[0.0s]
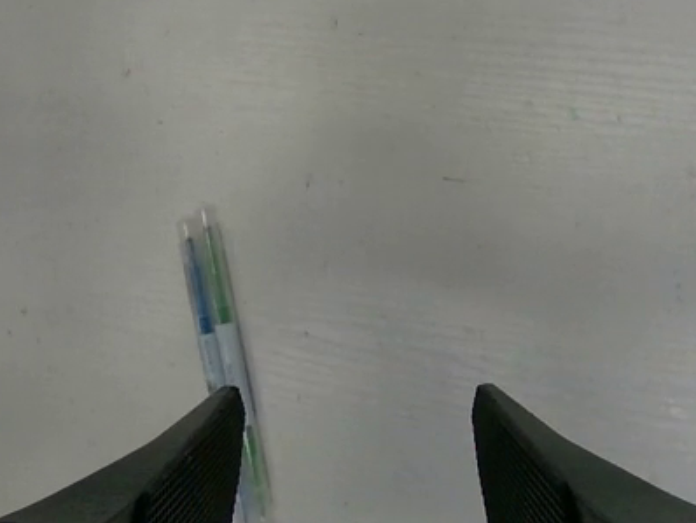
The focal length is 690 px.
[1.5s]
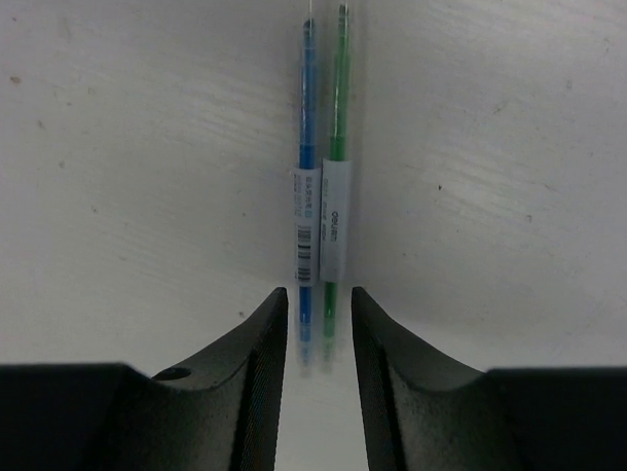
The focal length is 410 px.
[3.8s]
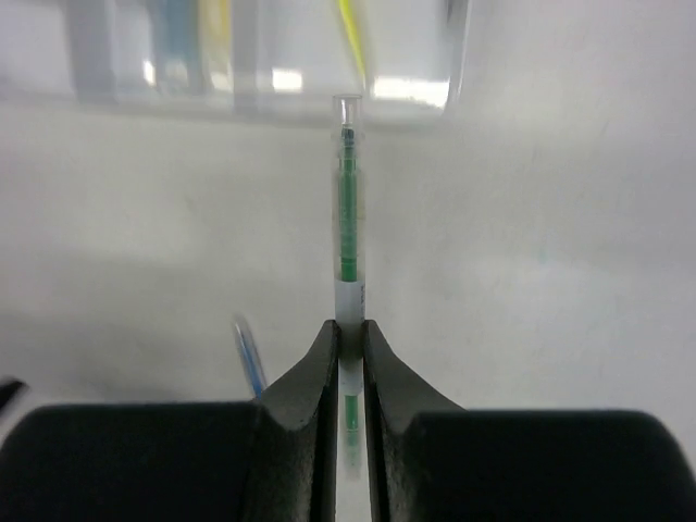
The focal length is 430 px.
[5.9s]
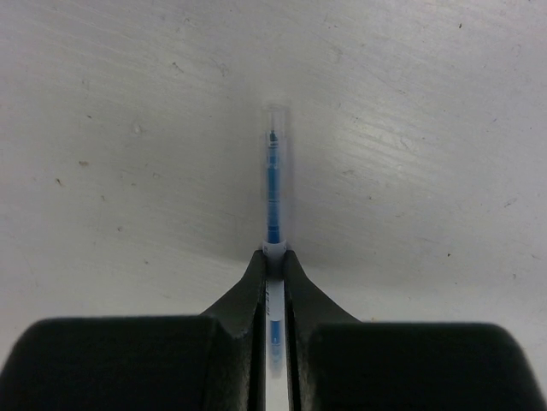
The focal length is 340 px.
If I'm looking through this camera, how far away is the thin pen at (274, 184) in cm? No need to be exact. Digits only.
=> 13
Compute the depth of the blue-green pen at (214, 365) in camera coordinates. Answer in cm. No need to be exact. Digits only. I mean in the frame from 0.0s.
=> 32
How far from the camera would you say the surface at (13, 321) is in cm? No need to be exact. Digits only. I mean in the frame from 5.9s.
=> 19
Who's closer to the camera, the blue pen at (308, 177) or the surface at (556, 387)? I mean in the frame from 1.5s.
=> surface at (556, 387)
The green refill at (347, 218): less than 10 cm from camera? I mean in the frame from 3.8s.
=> no
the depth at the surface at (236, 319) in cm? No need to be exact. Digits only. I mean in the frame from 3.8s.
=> 26
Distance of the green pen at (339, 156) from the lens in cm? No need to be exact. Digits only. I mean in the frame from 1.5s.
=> 14
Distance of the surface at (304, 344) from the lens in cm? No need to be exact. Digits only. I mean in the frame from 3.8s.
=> 27
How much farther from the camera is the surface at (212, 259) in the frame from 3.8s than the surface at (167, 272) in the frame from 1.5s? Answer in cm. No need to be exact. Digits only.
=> 8
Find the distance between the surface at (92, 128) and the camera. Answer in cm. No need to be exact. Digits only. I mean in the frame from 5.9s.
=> 12
